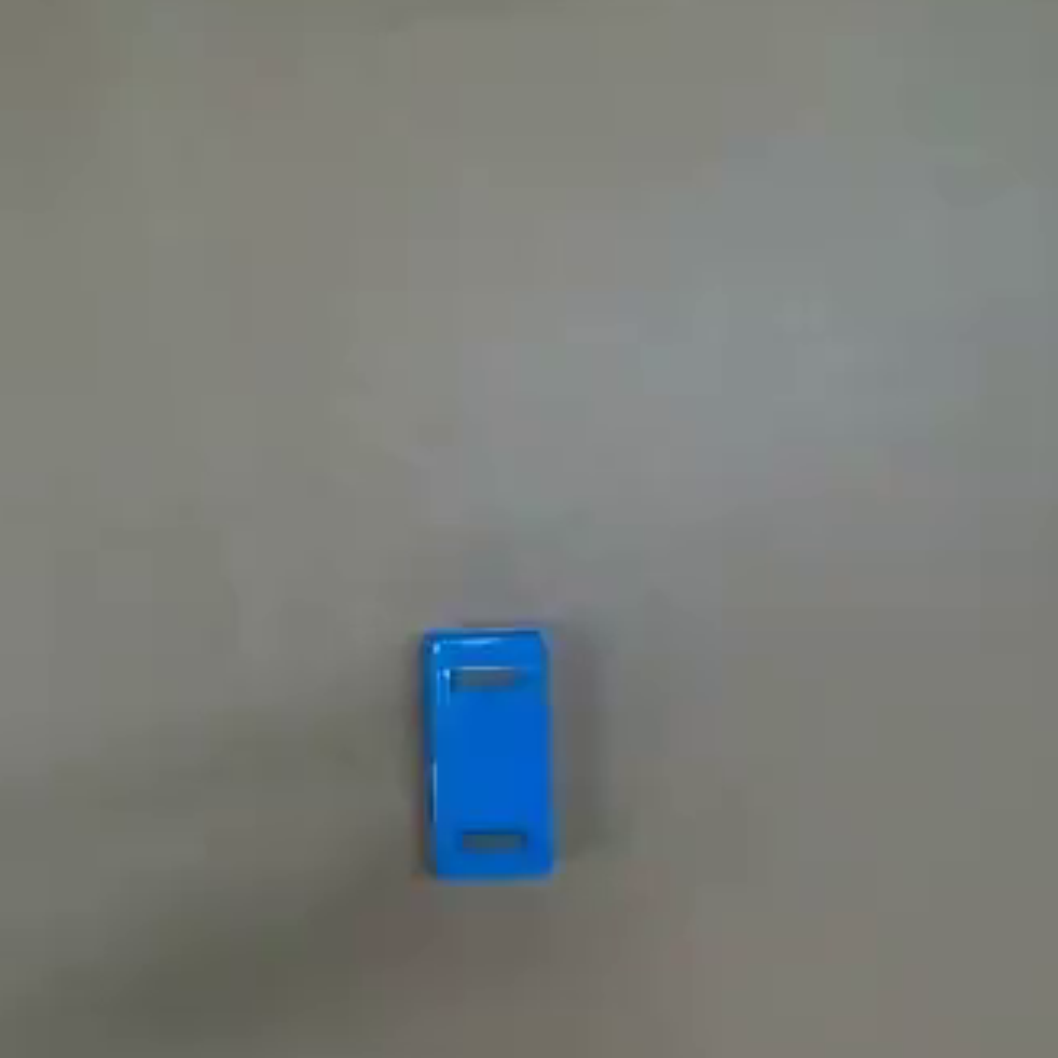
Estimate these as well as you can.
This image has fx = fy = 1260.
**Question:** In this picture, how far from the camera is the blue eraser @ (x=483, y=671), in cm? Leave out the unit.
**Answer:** 53.8

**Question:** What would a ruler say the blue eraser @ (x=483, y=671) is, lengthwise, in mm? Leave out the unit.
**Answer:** 109

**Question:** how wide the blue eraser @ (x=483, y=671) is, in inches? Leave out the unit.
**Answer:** 2.1

